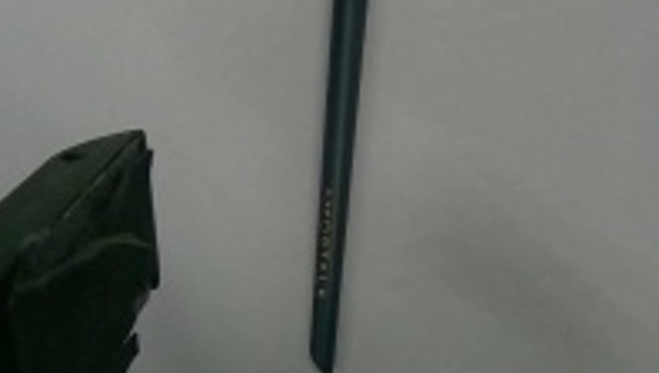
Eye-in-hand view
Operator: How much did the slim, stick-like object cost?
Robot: I can't tell what it cost from the photo.
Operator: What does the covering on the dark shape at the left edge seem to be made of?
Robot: Dark tape or plastic, perhaps
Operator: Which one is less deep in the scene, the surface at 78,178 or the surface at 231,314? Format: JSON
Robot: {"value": "surface at 78,178"}
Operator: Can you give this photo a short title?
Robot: Slim dark stick on pale surface
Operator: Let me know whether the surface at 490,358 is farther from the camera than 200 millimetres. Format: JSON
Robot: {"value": false}
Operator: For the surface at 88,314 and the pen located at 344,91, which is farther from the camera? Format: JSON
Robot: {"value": "pen located at 344,91"}
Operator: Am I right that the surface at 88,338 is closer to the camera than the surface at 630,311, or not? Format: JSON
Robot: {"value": true}
